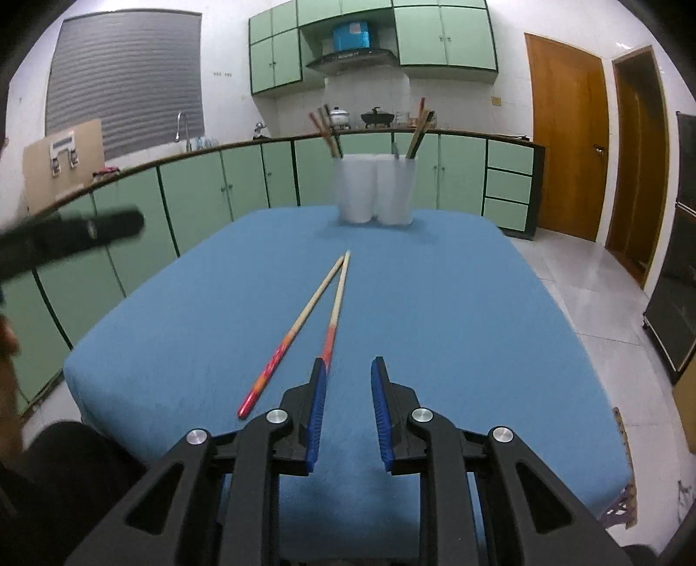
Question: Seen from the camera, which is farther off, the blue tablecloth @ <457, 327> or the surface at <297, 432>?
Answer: The blue tablecloth @ <457, 327>.

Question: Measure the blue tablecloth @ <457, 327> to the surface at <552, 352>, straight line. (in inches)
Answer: Around 3.8in.

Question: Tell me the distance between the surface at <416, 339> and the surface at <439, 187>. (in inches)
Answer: Around 79.7in.

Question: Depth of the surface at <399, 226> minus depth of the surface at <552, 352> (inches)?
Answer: Around 10.9in.

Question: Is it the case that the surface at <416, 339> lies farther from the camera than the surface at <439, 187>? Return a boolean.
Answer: False

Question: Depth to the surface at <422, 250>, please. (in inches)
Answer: Around 14.4in.

